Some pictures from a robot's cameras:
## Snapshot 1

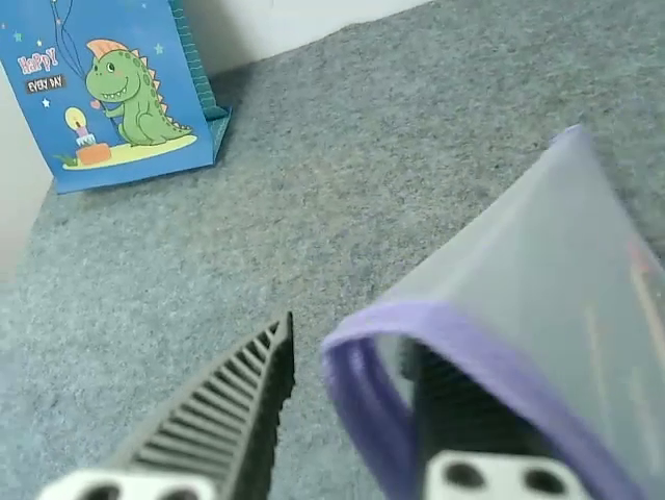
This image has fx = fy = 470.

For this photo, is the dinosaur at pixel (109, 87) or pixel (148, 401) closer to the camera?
Pixel (148, 401)

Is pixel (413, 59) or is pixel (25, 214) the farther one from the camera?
Pixel (25, 214)

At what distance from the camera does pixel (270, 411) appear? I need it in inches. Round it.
4 inches

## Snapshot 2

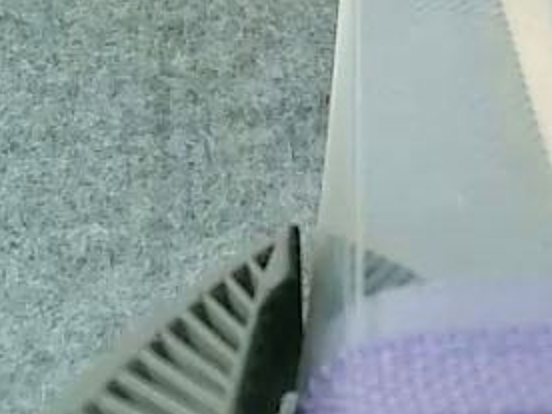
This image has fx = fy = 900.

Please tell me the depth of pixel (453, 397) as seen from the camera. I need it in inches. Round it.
3 inches

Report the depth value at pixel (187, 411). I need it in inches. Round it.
4 inches

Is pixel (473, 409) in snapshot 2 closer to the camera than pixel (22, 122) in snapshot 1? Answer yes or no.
Yes

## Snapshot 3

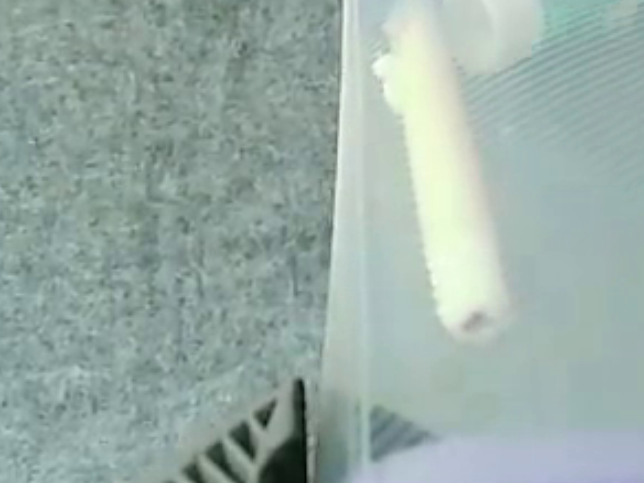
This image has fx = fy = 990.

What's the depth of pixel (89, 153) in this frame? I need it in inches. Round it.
11 inches

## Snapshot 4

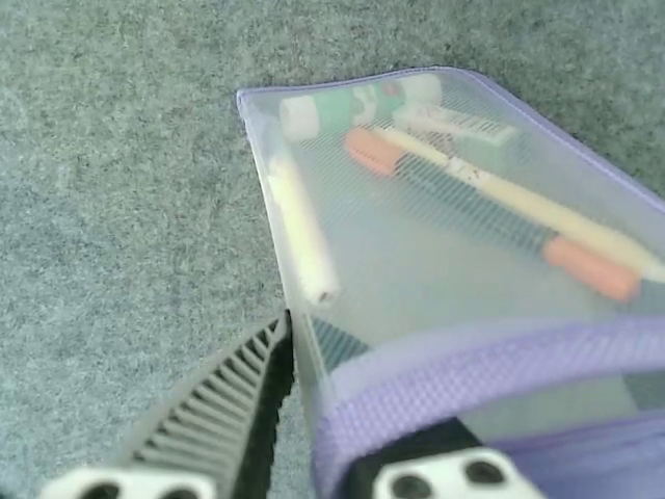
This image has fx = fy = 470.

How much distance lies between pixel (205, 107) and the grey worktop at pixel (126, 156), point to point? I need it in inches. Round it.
2 inches

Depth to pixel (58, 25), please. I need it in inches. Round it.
10 inches

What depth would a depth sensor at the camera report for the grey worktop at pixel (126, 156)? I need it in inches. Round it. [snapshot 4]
10 inches

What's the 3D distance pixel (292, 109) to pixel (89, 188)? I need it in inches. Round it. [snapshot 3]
2 inches

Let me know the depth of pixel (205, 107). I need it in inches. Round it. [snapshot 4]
10 inches

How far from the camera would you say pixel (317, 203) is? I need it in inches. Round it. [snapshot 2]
11 inches

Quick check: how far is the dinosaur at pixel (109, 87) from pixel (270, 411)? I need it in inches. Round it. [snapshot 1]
17 inches

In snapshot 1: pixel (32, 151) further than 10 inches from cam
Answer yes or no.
Yes

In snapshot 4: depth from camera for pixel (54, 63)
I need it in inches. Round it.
10 inches

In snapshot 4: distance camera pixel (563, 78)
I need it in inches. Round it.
10 inches

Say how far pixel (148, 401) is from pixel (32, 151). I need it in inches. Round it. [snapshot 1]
17 inches

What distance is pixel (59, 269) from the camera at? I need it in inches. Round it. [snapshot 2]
11 inches

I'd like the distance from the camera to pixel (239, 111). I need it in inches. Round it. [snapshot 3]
11 inches

